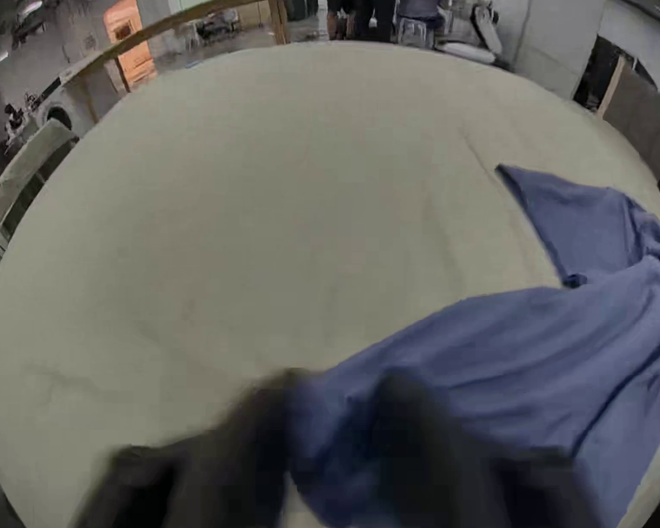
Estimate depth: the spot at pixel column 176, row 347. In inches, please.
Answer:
approx. 4.6 inches
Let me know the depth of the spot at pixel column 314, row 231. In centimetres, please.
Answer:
approx. 15.3 centimetres
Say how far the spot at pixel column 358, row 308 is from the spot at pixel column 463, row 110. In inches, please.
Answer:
approx. 12.4 inches
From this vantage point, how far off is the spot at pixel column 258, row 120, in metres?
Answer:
approx. 0.244 metres
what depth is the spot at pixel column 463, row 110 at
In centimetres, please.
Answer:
approx. 25.8 centimetres
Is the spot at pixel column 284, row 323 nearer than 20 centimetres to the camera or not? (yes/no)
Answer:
yes
